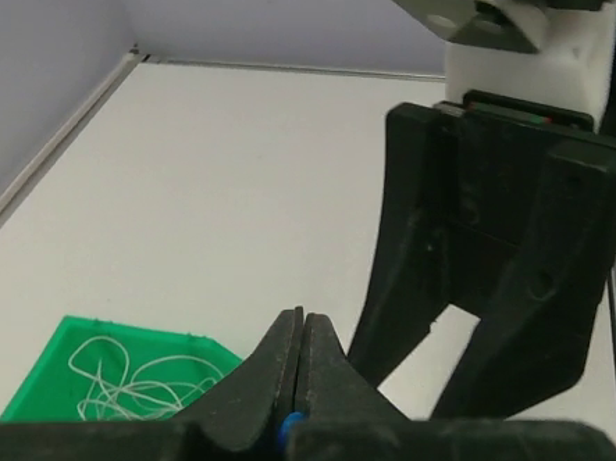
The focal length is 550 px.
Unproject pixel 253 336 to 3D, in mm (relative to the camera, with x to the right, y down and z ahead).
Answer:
(-53, 105, 532)

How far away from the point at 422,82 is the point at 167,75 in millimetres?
402

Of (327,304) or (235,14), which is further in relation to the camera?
(235,14)

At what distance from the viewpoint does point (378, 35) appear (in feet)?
2.781

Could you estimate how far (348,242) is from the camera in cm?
60.6

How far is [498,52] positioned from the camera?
0.601 ft

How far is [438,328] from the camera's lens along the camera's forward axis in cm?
51.6

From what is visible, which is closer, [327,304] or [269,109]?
[327,304]

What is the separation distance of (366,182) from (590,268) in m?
0.506

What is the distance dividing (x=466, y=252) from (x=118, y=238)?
0.515 meters

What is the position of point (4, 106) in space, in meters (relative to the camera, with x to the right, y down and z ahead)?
(-0.393, -0.161, 0.725)

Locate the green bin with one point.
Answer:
(114, 372)

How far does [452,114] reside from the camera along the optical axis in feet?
0.651

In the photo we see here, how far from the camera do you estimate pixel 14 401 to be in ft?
1.381

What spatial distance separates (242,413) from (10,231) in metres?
0.695

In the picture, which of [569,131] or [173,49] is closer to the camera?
[569,131]

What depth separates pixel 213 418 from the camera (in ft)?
0.249

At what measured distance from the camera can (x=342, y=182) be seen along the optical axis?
674 mm
